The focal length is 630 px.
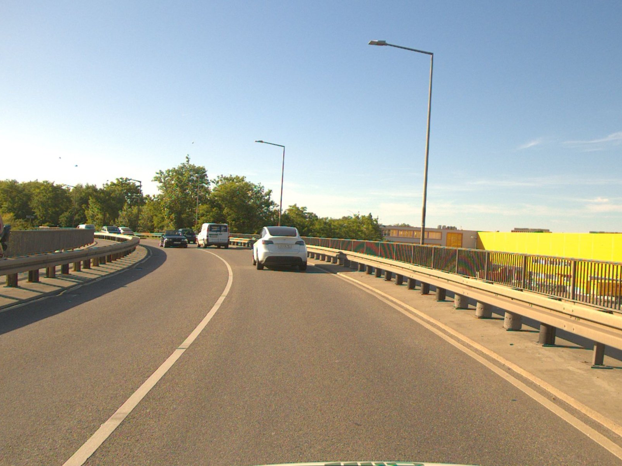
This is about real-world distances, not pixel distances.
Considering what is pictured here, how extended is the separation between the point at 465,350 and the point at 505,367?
1185 millimetres

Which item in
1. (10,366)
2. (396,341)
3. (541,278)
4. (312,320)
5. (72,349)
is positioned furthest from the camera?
(541,278)

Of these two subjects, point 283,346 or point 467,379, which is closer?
point 467,379

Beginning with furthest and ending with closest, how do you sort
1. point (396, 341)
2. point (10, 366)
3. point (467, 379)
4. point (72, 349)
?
point (396, 341), point (72, 349), point (10, 366), point (467, 379)

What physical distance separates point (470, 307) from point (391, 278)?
684 centimetres

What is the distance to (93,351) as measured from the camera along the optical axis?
8.01 metres

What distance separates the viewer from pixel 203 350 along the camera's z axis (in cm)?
804

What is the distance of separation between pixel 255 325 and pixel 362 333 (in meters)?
1.88

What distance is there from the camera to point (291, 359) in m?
7.56

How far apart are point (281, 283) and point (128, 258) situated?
42.5ft

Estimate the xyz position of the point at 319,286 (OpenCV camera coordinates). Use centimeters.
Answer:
(25, 141, 1754)

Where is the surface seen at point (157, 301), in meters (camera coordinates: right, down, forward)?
(-3.25, 1.38, 13.52)

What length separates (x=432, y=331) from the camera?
9.66m

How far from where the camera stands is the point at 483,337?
28.9 feet

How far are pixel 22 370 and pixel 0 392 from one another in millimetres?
944

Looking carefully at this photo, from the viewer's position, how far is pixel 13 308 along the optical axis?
1190 cm

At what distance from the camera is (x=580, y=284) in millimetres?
12889

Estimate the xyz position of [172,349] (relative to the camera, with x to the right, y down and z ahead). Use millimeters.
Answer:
(-1750, 1408, 8065)

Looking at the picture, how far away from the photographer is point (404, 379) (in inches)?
258

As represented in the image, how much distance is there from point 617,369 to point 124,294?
10960 millimetres

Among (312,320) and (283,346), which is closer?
(283,346)

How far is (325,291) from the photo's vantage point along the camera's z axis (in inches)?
625

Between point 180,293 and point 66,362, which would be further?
point 180,293
